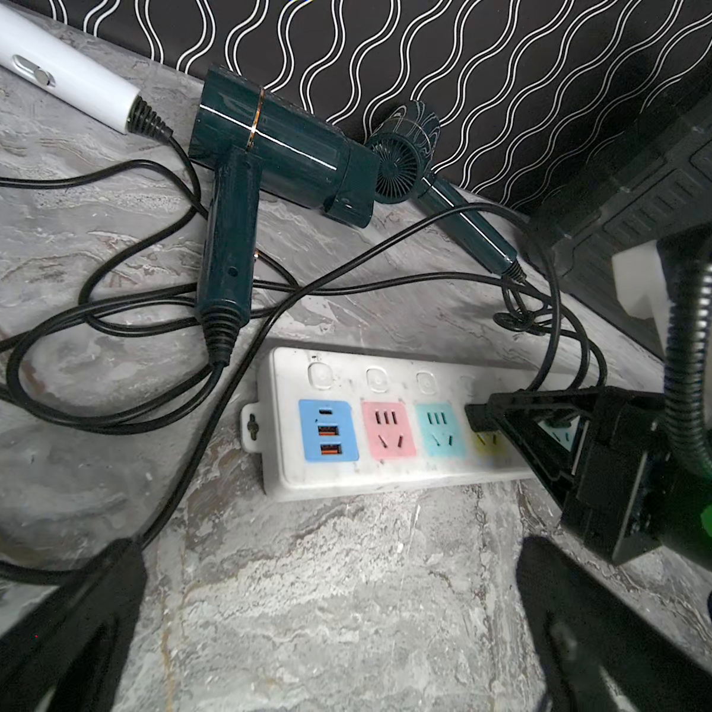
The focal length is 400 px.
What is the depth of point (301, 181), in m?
0.315
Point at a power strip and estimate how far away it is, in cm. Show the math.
Pixel: (355, 423)
Opposite edges: (385, 491), (388, 358)
Size in pixels = √((388 − 385)² + (491 − 358)²) = 133 px
Actual size ≈ 8.1 cm
Depth = focal length × actual size / size in pixels = 400 × 8.1 / 133 = 24.4 cm
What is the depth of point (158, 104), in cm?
33.9
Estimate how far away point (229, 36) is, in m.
0.397
